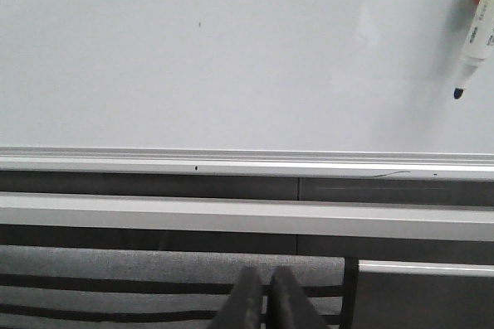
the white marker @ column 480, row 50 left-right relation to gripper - right
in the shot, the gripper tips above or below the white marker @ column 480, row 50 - below
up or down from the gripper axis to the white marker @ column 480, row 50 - up
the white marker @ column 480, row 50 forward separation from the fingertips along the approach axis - 13 centimeters
